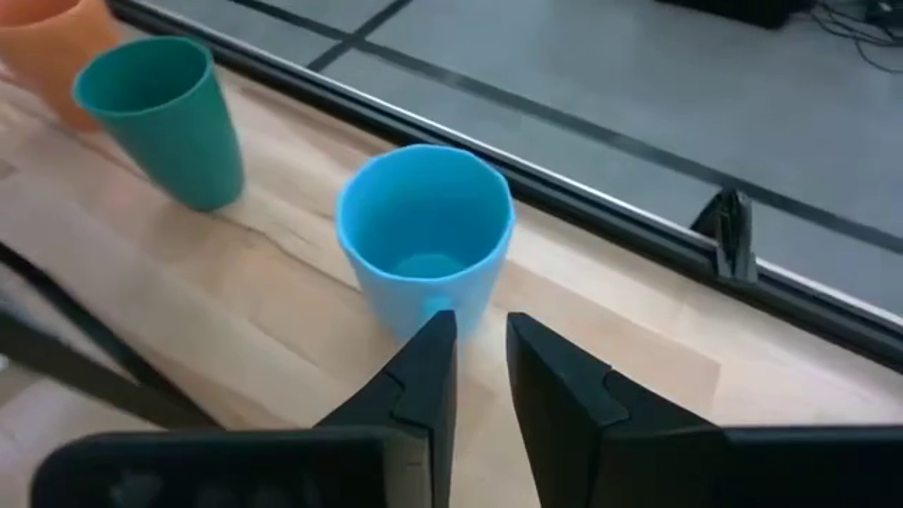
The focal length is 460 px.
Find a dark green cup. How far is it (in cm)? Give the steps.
Position in the image: (146, 89)
Edges: (134, 158), (215, 78)
Size in pixels = √((215 − 134)² + (158 − 78)²) = 114 px
True size ≈ 7.4 cm
Depth = focal length × true size / size in pixels = 460 × 7.4 / 114 = 29.9 cm
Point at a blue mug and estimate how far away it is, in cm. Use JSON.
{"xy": [425, 209], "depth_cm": 27.8}
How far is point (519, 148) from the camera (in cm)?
158.2
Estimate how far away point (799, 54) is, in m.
1.901
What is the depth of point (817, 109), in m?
1.708
